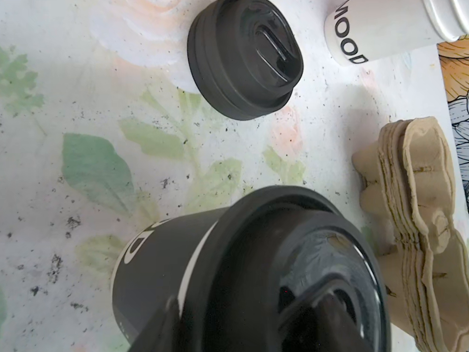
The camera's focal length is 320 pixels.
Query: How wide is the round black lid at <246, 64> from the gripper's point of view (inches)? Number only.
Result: 3.4
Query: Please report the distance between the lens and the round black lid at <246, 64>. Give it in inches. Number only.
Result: 8.2
